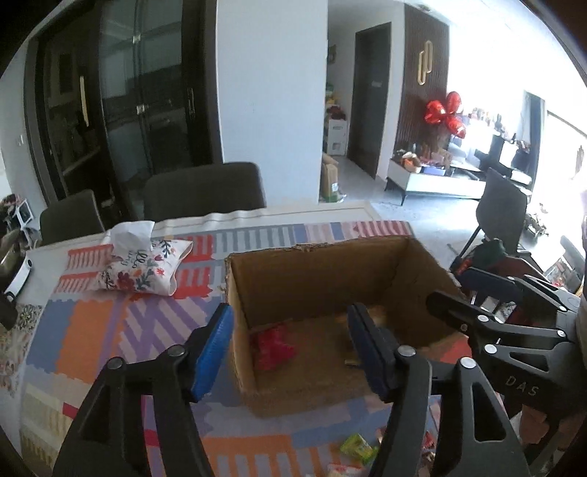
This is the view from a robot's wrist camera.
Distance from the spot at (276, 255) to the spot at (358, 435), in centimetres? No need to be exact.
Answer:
about 24 centimeters
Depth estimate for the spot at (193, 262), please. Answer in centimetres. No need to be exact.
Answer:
about 43 centimeters
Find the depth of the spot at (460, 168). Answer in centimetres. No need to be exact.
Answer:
about 216 centimeters
